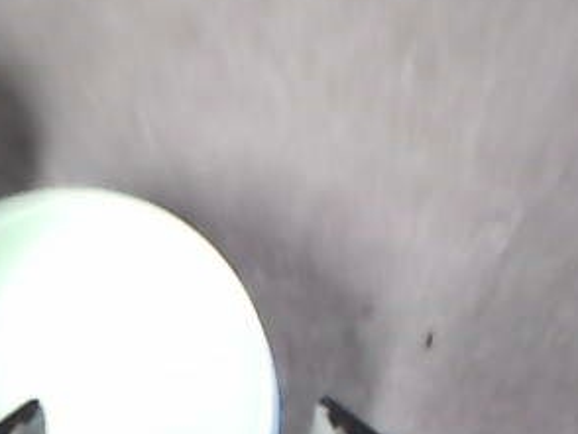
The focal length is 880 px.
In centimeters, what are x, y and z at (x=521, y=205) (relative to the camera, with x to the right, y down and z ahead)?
(8.6, -0.4, 34.5)

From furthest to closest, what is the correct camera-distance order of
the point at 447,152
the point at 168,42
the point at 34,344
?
the point at 168,42 → the point at 447,152 → the point at 34,344

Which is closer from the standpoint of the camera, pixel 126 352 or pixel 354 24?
pixel 126 352

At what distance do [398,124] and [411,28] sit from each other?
0.04 meters

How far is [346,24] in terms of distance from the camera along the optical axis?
14.90 inches

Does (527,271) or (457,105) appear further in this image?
(457,105)

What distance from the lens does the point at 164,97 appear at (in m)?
0.38

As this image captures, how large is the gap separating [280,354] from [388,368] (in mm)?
40

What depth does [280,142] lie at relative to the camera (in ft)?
1.19

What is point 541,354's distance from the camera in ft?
1.07

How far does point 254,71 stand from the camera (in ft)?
1.23

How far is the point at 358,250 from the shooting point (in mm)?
346

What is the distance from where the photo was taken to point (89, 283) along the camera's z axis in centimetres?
32.6

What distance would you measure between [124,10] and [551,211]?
197 millimetres

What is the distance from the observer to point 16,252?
1.028 feet

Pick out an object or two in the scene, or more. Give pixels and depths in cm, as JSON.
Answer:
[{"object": "pale green bowl", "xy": [63, 413], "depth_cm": 32.2}]

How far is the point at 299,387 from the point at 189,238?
0.251 feet

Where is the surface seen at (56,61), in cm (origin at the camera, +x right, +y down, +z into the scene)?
(-10.3, -6.9, 38.6)
